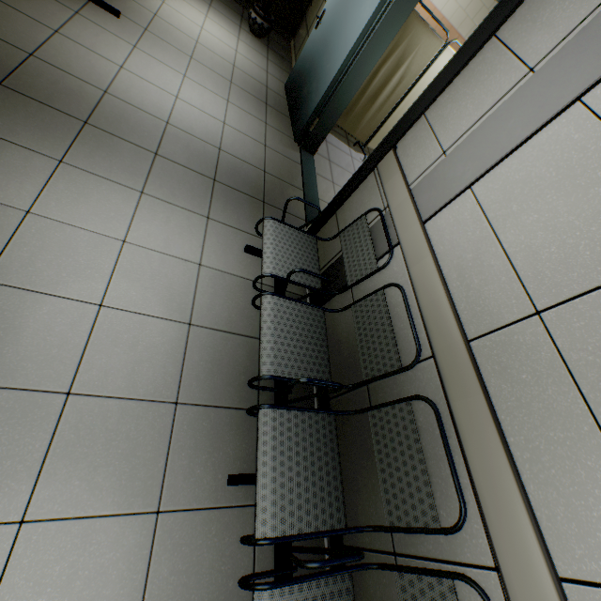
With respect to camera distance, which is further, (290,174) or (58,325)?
(290,174)

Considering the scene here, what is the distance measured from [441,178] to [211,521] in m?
2.21

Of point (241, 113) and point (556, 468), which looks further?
point (241, 113)

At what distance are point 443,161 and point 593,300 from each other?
3.57ft

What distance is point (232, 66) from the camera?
4078mm

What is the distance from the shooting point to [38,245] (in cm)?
170

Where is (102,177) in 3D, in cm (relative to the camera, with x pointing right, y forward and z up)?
(-141, 214, 87)

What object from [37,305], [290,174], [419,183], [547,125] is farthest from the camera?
[290,174]

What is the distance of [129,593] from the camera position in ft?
4.07

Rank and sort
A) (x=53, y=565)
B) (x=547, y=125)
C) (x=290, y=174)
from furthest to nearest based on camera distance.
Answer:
(x=290, y=174)
(x=547, y=125)
(x=53, y=565)

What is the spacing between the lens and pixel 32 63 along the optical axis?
7.54ft

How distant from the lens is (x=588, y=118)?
1.19 meters

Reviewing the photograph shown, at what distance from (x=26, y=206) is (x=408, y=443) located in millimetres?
2472

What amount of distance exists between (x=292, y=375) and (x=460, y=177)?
1.40 meters

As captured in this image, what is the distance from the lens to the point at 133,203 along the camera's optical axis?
217 cm

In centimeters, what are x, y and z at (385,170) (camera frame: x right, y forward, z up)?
(61, 217, 94)

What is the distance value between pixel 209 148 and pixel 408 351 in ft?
8.68

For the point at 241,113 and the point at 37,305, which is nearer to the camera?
the point at 37,305

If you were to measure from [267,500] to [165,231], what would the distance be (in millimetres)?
1847

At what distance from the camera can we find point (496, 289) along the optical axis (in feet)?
4.37

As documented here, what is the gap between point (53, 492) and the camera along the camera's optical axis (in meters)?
1.27

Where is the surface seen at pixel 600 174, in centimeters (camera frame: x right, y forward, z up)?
(111, 111, 47)

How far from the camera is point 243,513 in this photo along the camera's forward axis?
1.60 m
